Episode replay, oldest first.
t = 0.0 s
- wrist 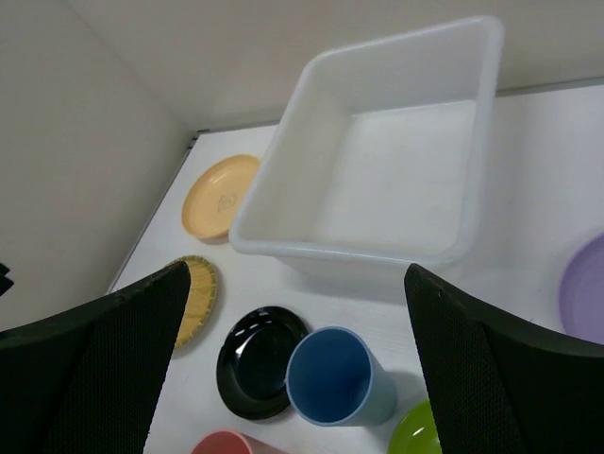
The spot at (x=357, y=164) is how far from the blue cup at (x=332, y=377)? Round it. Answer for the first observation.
36 centimeters
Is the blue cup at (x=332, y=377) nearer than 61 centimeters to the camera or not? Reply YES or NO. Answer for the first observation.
YES
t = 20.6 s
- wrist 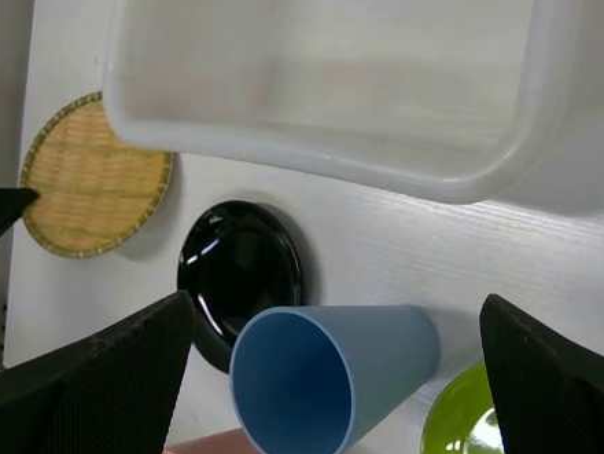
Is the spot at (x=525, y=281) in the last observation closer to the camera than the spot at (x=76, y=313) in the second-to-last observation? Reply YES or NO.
NO
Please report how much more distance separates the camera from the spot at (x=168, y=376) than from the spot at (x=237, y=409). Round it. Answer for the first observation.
10 centimeters
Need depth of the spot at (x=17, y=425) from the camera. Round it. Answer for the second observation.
8 centimeters
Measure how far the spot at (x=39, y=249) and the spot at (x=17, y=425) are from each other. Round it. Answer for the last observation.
70 centimeters
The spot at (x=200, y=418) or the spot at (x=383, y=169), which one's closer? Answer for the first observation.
The spot at (x=200, y=418)
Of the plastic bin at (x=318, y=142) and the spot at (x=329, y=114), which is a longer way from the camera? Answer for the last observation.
The spot at (x=329, y=114)
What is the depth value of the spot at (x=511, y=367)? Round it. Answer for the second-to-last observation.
7 centimeters
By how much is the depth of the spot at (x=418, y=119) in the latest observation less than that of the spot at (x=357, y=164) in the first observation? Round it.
26 centimeters
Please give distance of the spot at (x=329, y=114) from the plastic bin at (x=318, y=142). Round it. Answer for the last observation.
15 centimeters
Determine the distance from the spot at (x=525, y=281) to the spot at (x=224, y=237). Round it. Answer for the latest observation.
26 centimeters
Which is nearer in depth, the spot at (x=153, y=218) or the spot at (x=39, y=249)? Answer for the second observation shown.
The spot at (x=153, y=218)
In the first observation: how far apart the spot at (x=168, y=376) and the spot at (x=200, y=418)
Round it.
10 centimeters
